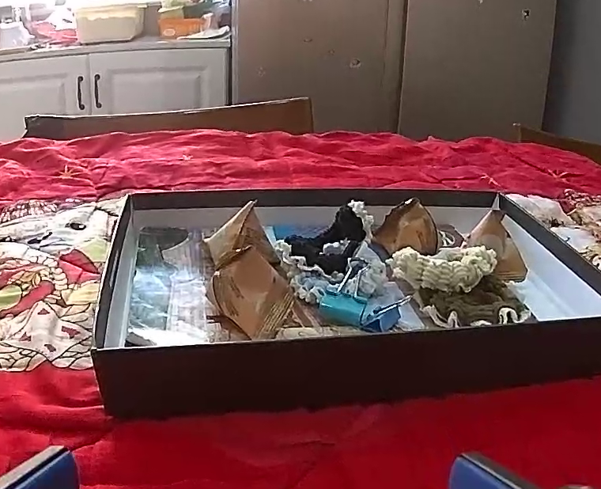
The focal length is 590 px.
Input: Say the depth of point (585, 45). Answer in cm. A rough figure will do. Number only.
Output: 149
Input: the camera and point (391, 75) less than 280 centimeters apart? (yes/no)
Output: yes
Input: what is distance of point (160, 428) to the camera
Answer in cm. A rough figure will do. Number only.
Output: 27
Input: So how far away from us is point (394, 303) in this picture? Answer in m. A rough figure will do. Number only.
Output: 0.38
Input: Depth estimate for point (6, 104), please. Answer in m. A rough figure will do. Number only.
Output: 1.77
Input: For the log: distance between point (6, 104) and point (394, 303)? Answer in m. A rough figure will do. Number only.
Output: 1.82
